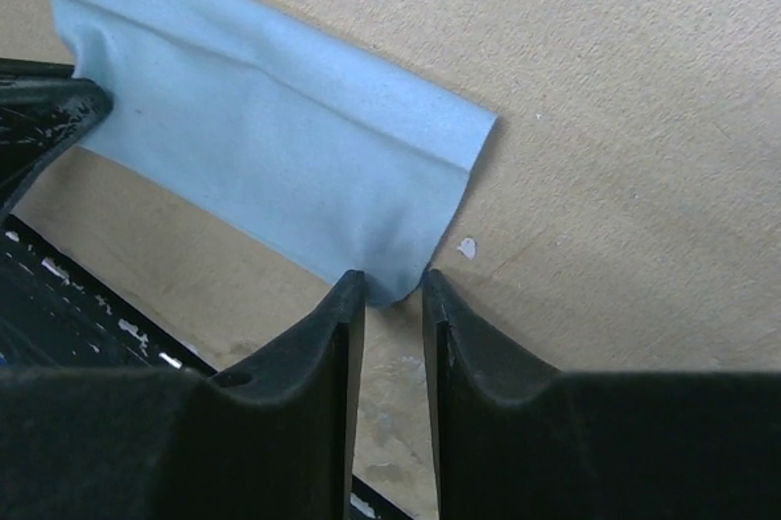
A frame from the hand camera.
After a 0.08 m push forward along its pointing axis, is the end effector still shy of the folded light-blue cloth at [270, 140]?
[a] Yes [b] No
b
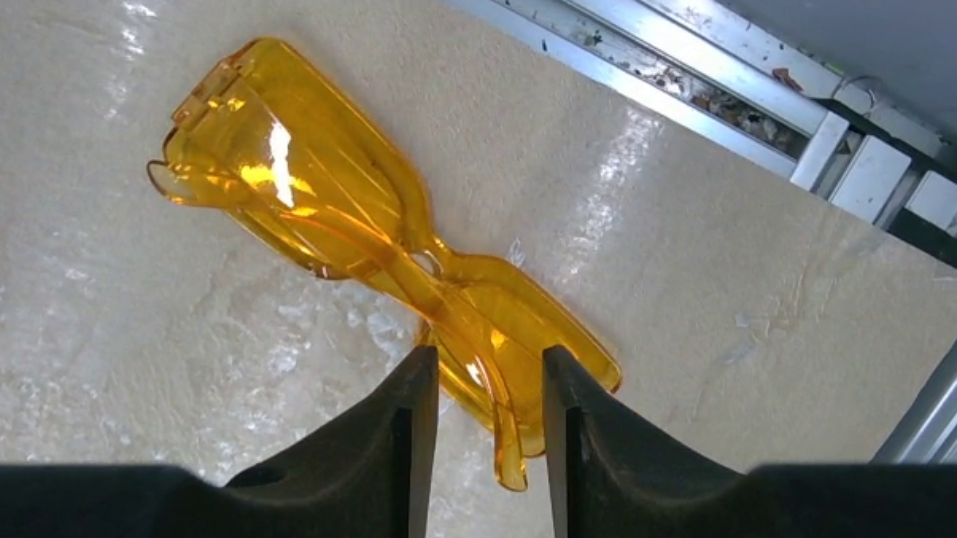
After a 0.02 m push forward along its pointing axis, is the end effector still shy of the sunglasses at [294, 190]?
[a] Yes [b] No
a
